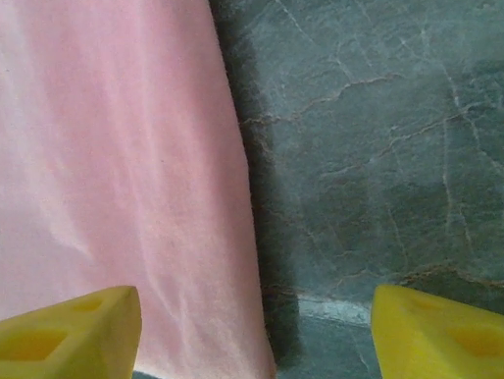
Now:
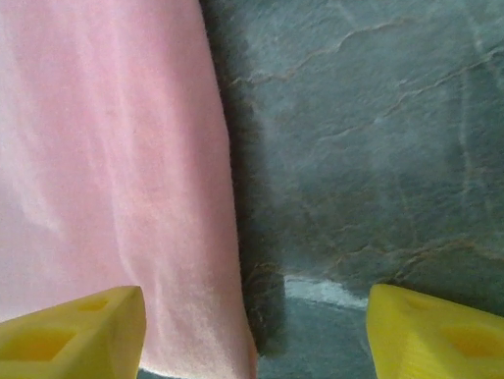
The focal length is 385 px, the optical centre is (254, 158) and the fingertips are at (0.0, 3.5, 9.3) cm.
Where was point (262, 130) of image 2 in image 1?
[270, 165]
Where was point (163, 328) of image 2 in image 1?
[189, 341]
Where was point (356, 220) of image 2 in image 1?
[354, 246]
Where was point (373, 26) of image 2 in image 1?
[367, 79]
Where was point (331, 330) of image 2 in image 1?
[333, 345]
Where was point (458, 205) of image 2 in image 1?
[442, 235]
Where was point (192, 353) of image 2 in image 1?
[217, 365]
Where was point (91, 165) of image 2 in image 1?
[118, 190]
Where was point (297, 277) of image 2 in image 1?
[302, 297]
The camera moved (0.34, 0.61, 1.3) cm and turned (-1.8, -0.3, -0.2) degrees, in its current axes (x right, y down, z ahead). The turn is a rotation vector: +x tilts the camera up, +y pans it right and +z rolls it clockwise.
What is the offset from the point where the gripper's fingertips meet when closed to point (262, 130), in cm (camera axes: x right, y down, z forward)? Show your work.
Same point in image 1: (270, 165)
Lens distortion: small
Corrected for the turn = (270, 165) rotated by (1.8, 0.3, 0.2) degrees = (272, 153)
Shift in y = 153 − 130 = 23 px
Pixels from centre = 153 − 158 = -5 px
Depth = (focal length × move down − pixels from centre × move ahead) ÷ shift = (385 × 0.61 − (-5) × 1.3) ÷ 23 = (234.85 − (-6.5)) ÷ 23 = 241.35 ÷ 23 = 10.5 cm
Right of the camera = (x − centre x) × depth ÷ focal length = (262 − 254) × 10.5 ÷ 385 = 0.2 cm
Down from the camera = (y − centre y) × depth ÷ focal length = (130 − 158) × 10.5 ÷ 385 = -0.8 cm
Offset = (right, down, depth) − fingertips = (0.2, -0.8, 10.5) − (0.0, 3.5, 9.3) = (0.2, -4.3, 1.2) cm
Would the fingertips close on that exact spot? no
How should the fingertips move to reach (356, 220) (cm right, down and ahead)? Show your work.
Same point in image 1: (354, 246)
Lens distortion: small
Corrected for the turn = (354, 246) rotated by (1.8, 0.3, 0.2) degrees = (355, 234)
Shift in y = 234 − 220 = 14 px
Pixels from centre = 234 − 158 = 76 px
Depth = (focal length × move down − pixels from centre × move ahead) ÷ shift = (385 × 0.61 − 76 × 1.3) ÷ 14 = (234.85 − 98.8) ÷ 14 = 136.05 ÷ 14 = 9.7 cm
Right of the camera = (x − centre x) × depth ÷ focal length = (356 − 254) × 9.7 ÷ 385 = 2.6 cm
Down from the camera = (y − centre y) × depth ÷ focal length = (220 − 158) × 9.7 ÷ 385 = 1.6 cm
Offset = (right, down, depth) − fingertips = (2.6, 1.6, 9.7) − (0.0, 3.5, 9.3) = (2.6, -1.9, 0.4) cm
Would the fingertips close on that exact spot? maybe
